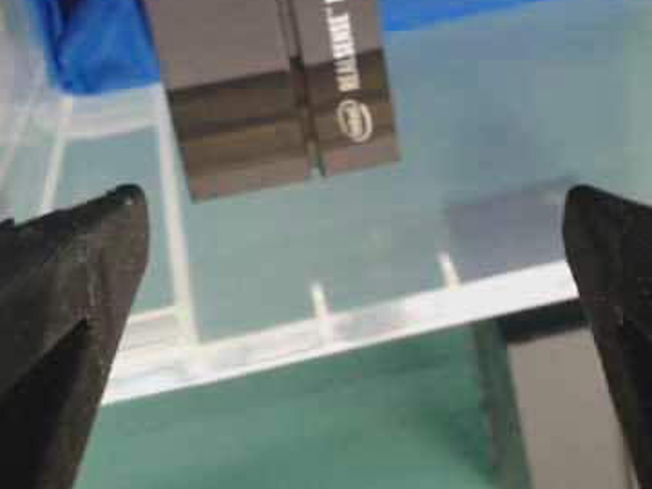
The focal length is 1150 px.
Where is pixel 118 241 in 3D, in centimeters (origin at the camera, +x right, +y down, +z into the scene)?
(-2.7, 0.0, 15.3)

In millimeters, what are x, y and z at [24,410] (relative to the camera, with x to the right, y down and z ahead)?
(-36, 20, 139)

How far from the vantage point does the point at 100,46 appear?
361 millimetres

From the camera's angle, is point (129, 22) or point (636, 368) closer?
point (636, 368)

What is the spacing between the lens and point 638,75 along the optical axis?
32.8cm

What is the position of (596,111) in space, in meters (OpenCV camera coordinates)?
(0.075, -0.037, 0.316)

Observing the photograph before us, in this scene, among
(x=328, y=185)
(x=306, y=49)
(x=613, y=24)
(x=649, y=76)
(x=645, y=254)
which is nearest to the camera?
(x=645, y=254)

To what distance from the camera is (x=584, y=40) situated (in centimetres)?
34.9

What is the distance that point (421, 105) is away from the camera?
331 mm

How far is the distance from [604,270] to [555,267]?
0.120 m

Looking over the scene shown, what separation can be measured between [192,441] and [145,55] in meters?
0.179

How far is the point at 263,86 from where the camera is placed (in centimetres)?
27.8

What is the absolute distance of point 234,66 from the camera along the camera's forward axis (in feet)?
0.899

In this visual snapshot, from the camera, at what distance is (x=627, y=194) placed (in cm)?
28.3

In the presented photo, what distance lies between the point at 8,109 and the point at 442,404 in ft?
0.828

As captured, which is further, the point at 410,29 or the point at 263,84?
the point at 410,29

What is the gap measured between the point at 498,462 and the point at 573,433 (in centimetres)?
10.6

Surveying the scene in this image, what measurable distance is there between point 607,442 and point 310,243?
0.524 feet

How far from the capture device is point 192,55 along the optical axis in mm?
271

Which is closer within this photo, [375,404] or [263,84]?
[263,84]

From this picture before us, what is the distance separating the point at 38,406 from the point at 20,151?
0.567 ft

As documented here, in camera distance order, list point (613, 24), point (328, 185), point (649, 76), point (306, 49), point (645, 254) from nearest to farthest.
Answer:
point (645, 254), point (306, 49), point (328, 185), point (649, 76), point (613, 24)

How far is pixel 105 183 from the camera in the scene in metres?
0.323
